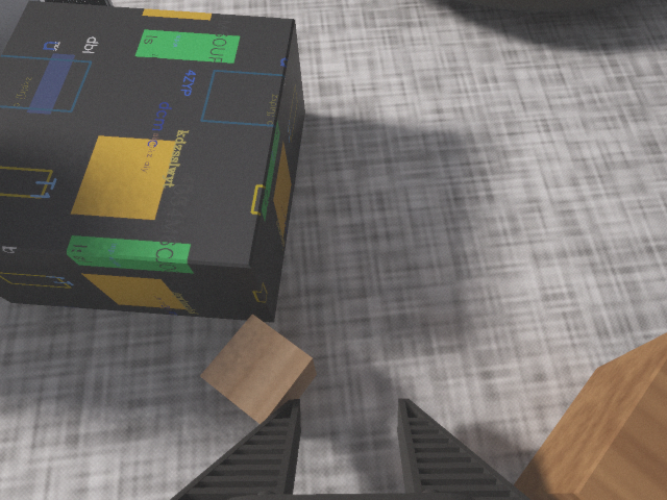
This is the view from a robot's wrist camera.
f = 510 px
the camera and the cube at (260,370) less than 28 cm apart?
yes
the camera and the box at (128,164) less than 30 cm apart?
yes
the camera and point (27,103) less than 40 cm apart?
yes
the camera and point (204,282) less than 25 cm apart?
yes
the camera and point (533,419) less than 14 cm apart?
no
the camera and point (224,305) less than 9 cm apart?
no
